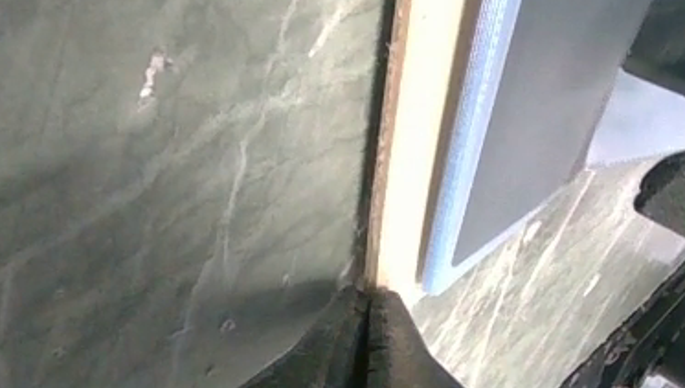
Question: Work out how far the point at (182, 344) is from the camera's viewpoint. [millimetres] Roughly is fine.
Answer: 121 millimeters

Question: What's the z-distance of the point at (215, 216) from the camera, in millimetres? Roughly is fine.
Answer: 112 millimeters

Question: So how far away from us is the point at (456, 113) in this picture, in millimetres? Roughly is fine.
Answer: 140 millimeters

Question: Now determine: the point at (193, 131) or the point at (614, 331), which is farther from the camera?
Answer: The point at (614, 331)

Question: Need depth of the point at (122, 221) from the camera. [millimetres] Roughly is fine.
Answer: 98 millimeters

Question: Tell me the distance from the camera to the point at (434, 199). [millimetres] Roughly is fine.
Answer: 152 millimeters

Question: Give the 3D distance separating the point at (215, 216) and the point at (122, 221). [millimetres] Roughly is fine.
Answer: 16 millimeters

